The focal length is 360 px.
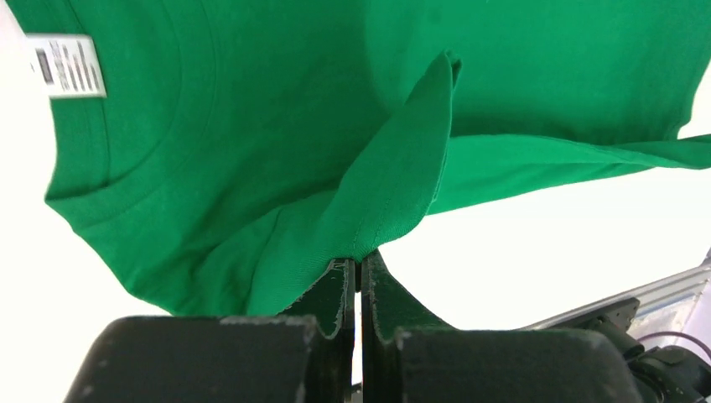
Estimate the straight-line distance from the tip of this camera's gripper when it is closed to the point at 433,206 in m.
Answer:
0.197

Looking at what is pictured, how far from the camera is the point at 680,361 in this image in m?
0.444

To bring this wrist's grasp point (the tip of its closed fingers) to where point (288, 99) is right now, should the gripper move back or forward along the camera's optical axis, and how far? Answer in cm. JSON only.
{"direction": "forward", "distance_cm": 10.1}

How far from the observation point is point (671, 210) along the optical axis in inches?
19.99

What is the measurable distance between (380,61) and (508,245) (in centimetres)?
25.6

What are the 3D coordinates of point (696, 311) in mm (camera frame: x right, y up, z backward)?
(648, -205, -694)

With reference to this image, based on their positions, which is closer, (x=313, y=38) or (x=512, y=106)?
(x=313, y=38)

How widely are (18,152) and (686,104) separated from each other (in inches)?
24.57

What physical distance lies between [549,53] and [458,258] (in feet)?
0.693

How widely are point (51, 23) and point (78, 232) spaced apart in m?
0.120

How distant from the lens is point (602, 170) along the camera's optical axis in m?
0.397

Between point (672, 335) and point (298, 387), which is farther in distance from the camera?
point (672, 335)

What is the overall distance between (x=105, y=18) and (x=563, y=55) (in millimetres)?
350

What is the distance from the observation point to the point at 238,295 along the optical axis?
0.268 meters

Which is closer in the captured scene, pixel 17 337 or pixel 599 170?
pixel 17 337

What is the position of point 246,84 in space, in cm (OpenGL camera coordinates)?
(-7.6, 7.9, -23.6)

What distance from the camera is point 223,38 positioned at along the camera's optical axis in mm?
222

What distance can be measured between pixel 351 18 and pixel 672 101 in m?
0.398

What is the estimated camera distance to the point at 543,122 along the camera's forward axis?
34.8 cm

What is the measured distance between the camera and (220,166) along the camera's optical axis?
251 mm

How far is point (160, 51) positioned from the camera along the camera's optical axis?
212 millimetres

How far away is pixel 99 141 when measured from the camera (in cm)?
21.5

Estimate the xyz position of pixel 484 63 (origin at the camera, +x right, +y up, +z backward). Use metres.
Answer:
(0.101, 0.117, -0.297)

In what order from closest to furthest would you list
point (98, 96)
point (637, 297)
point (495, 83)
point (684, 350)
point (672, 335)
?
1. point (98, 96)
2. point (495, 83)
3. point (684, 350)
4. point (637, 297)
5. point (672, 335)

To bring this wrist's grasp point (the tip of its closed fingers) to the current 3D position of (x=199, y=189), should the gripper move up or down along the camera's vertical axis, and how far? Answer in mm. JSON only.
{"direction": "up", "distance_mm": 28}

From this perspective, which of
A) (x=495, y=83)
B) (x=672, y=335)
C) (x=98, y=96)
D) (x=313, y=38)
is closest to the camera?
(x=98, y=96)

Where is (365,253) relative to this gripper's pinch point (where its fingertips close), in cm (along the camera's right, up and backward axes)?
(0.3, 0.1, 2.3)
